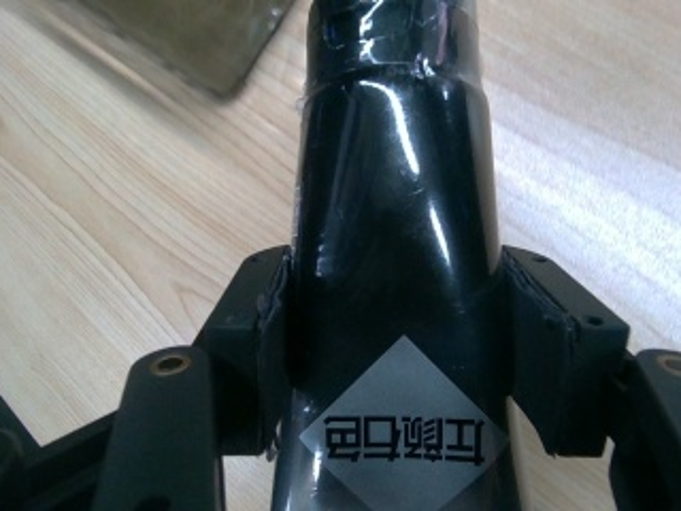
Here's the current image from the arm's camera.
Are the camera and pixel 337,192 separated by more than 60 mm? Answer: yep
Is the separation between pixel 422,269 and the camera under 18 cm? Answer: yep
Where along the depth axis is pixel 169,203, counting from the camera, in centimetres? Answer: 19.9 cm
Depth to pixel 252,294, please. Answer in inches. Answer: 3.1 in
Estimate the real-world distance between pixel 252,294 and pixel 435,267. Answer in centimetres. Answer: 3.2 cm
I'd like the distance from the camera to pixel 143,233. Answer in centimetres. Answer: 20.2 cm
